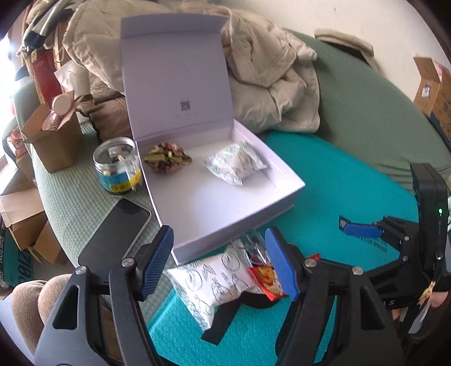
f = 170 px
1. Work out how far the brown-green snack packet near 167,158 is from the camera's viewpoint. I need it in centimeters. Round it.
29 cm
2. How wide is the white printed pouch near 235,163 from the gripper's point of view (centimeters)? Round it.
9 cm
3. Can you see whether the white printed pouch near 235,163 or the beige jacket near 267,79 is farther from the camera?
the beige jacket
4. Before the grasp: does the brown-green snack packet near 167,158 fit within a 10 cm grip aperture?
yes
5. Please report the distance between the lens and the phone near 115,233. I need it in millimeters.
224 mm
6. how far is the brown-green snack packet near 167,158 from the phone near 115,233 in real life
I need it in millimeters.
156 mm
